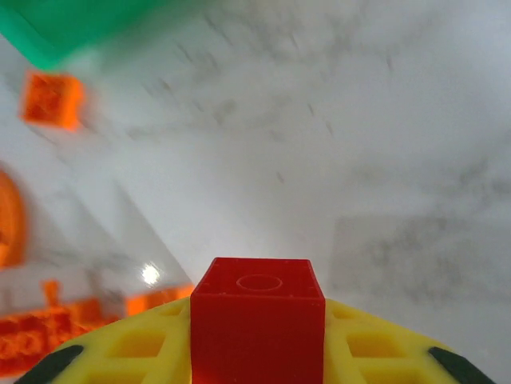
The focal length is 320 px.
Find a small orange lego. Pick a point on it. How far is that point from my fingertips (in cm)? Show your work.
Where the fingertips would meet: pixel (257, 316), depth ~ 9.3 cm
Small orange lego: pixel (53, 96), depth ~ 18.9 cm
Ahead = object depth - fingertip depth = 18.9 - 9.3 = 9.6 cm
Right of the fingertips ~ -12.3 cm
Down from the fingertips ~ -9.5 cm
Distance = sqrt(ahead**2 + right**2 + down**2) = sqrt(9.6**2 + (-12.3)**2 + (-9.5)**2) = 18.3 cm
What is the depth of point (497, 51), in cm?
15.4
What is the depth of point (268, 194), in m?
0.17
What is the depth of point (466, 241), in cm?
15.0
